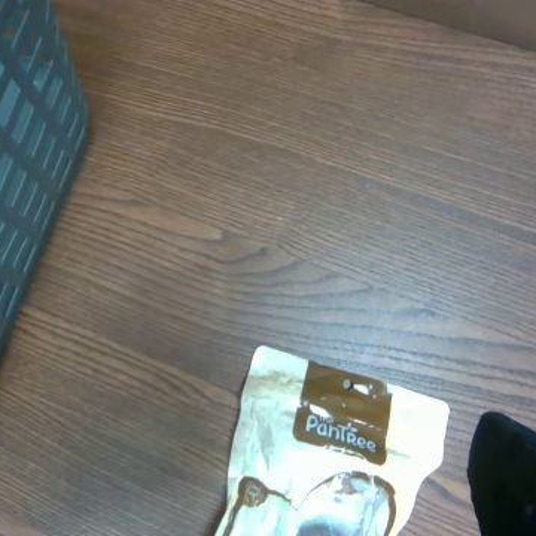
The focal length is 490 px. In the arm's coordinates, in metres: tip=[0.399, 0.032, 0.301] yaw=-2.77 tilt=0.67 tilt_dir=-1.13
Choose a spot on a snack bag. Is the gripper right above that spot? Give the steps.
Snack bag: at (341, 434)
Where the gripper would land: (224, 388)
Gap right in the picture ≈ 0.089 m
Gap up in the picture ≈ -0.031 m
Picture right, in the arm's axes = (cos(yaw), sin(yaw)) = (cos(-2.77), sin(-2.77)) = (-0.932, -0.363)
Picture up, in the arm's axes = (-sin(yaw), cos(yaw)) = (0.363, -0.932)
Move = gap right × picture right + gap up × picture up = 0.089 × (-0.932, -0.363) + (-0.031) × (0.363, -0.932) = (-0.094, -0.003) m
Goal = tip + move = (0.399, 0.032) + (-0.094, -0.003) = (0.305, 0.029) m
Length of the move = √((-0.094)² + (-0.003)²) = 0.094 m
Lined up (within 0.02 m)? 0.094 ≥ 0.02, so no
